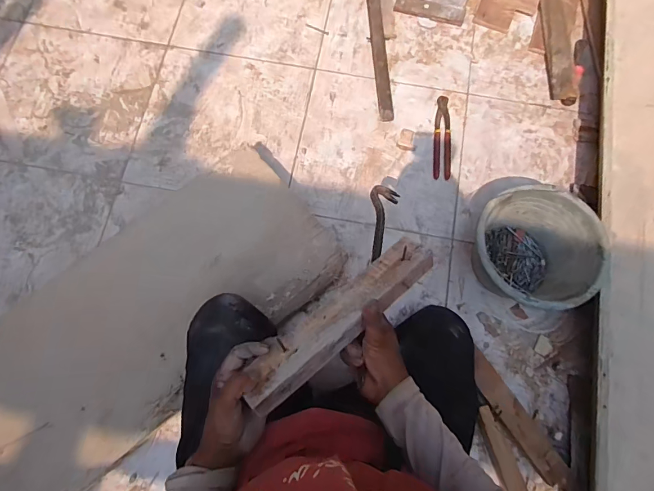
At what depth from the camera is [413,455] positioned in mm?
499

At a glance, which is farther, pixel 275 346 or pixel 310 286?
pixel 310 286

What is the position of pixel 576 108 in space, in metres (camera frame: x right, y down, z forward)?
(0.635, -0.348, 1.018)

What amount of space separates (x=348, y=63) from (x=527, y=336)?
31.00 inches

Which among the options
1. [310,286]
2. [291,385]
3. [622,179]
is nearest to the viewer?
[291,385]

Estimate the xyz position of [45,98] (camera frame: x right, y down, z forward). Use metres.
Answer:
(-0.703, -0.367, 0.999)

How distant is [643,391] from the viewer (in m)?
0.78

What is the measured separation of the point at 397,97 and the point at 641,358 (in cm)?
77.9

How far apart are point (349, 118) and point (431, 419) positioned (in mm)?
738

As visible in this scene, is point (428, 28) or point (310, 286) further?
point (428, 28)

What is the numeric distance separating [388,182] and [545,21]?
2.050 feet

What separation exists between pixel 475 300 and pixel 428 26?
74.2 cm

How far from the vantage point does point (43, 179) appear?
3.071ft

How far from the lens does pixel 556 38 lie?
102.2cm

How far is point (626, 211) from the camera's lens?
911 mm

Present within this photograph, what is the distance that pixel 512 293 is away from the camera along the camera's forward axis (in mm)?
732

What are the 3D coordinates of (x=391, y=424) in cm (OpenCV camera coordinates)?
(8.4, 23.2, 51.9)

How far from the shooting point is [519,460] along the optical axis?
0.80 metres

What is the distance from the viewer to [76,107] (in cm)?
99.4

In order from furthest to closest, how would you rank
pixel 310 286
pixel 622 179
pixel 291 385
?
1. pixel 622 179
2. pixel 310 286
3. pixel 291 385

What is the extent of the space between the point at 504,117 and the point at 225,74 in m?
0.72

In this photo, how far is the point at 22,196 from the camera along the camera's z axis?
0.93 m
